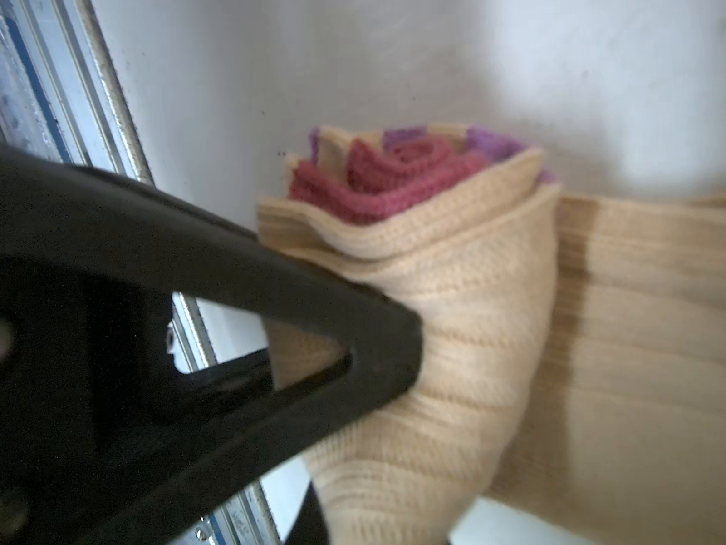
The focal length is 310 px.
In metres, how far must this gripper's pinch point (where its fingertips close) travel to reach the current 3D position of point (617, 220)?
0.084

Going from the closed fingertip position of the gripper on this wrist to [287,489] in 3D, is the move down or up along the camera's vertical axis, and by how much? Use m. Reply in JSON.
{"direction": "down", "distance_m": 0.054}

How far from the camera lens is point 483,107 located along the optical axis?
0.063m

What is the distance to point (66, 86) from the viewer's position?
144 millimetres

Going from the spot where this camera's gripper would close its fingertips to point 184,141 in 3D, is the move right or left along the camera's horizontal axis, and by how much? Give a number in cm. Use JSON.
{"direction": "left", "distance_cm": 6.8}

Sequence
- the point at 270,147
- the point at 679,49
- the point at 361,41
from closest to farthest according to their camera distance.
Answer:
the point at 679,49
the point at 361,41
the point at 270,147

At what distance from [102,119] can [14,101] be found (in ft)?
0.289

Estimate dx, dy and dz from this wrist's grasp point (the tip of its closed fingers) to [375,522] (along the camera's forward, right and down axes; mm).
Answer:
(-38, 3, -5)

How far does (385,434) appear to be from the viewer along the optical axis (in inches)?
2.47

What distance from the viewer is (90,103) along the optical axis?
0.455 ft

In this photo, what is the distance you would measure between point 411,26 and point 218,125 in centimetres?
7.3

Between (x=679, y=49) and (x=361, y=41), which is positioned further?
(x=361, y=41)

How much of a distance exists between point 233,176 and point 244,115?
20 mm

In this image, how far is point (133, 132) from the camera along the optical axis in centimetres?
13.4

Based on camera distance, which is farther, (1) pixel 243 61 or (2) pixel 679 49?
(1) pixel 243 61

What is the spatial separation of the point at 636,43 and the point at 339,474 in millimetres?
87

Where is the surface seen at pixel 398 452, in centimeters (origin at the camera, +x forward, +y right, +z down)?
(6.1, 0.7, 3.3)

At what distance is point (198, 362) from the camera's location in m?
0.161

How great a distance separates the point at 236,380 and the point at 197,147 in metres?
0.086

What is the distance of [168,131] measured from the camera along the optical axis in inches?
4.74

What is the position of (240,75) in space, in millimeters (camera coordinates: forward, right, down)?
(94, -38, -57)

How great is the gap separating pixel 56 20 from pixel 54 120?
47 millimetres

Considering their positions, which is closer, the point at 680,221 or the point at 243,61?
the point at 680,221

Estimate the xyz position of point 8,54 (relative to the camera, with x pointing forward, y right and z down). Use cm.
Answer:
(15.9, -18.5, -10.7)

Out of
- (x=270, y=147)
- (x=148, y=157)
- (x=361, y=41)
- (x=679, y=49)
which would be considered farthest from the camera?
(x=148, y=157)

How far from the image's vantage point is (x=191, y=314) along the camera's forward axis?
151 mm

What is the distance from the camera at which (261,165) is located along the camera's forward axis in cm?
10.1
